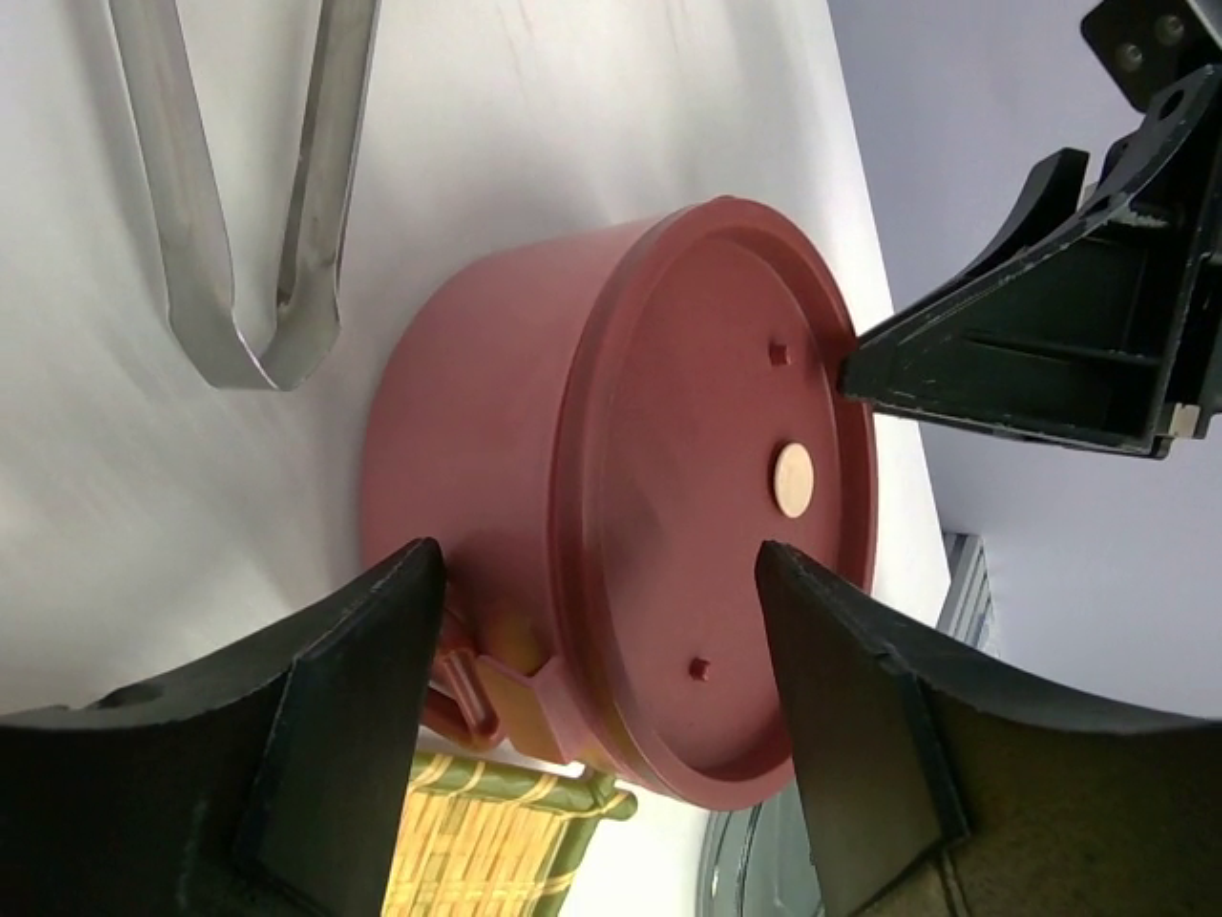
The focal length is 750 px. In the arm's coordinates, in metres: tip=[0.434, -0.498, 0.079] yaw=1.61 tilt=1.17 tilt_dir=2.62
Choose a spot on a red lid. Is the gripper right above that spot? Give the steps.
Red lid: at (718, 339)
Spot straight below the gripper: (604, 562)
Offset right in the image ≈ 0.036 m
Offset up in the image ≈ 0.050 m
Image right, in the arm's axes = (cos(yaw), sin(yaw)) = (cos(1.61), sin(1.61)) = (-0.039, 0.999)
Image up, in the arm's axes = (-sin(yaw), cos(yaw)) = (-0.999, -0.039)
Move = offset right × image right + offset up × image up = 0.036 × (-0.039, 0.999) + 0.050 × (-0.999, -0.039) = (-0.051, 0.034) m
Goal = tip + move = (0.434, -0.498) + (-0.051, 0.034) = (0.383, -0.464) m
Length of the move = √((-0.051)² + 0.034²) = 0.061 m
Lined up (within 0.02 m)? 0.061 ≥ 0.02, so no
